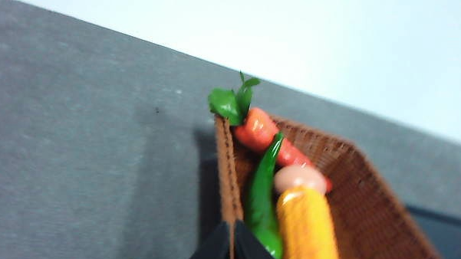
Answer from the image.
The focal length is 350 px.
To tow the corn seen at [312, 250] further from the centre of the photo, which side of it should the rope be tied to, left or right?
right
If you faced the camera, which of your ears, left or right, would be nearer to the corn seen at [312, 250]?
left
